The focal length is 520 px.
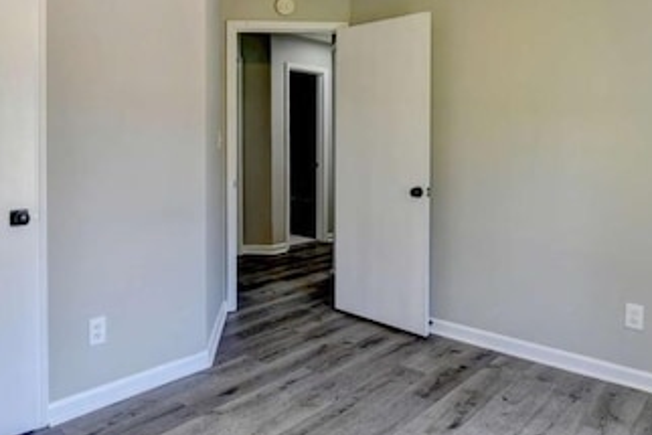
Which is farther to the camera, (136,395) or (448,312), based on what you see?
(448,312)

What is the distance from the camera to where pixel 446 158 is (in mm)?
3326

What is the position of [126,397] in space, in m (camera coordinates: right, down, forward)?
(-0.96, 0.84, 2.55)

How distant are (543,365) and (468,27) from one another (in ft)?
6.48

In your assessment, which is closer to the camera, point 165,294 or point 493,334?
point 165,294

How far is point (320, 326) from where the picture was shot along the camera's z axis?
3519mm

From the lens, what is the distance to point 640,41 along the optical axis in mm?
2599

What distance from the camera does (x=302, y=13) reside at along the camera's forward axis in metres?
3.55

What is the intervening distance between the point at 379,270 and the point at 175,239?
4.76 ft

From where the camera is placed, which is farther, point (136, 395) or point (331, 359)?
point (331, 359)

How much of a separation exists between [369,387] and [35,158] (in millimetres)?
1891

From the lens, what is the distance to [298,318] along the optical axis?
3.65m

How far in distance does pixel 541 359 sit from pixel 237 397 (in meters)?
1.68

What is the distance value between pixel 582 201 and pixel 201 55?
2.16 meters

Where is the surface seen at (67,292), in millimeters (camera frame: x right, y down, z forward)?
(-1145, 316, 2287)

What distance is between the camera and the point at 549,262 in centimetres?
302

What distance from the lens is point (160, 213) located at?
259 centimetres

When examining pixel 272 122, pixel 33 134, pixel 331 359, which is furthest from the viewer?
pixel 272 122

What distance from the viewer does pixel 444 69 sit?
3.26m

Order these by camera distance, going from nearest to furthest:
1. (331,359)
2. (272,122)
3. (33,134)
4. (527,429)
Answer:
(33,134)
(527,429)
(331,359)
(272,122)

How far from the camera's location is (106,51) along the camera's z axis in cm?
225

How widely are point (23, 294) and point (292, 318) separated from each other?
6.11 feet

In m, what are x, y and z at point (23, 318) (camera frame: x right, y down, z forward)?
(-1.25, 0.40, 2.14)
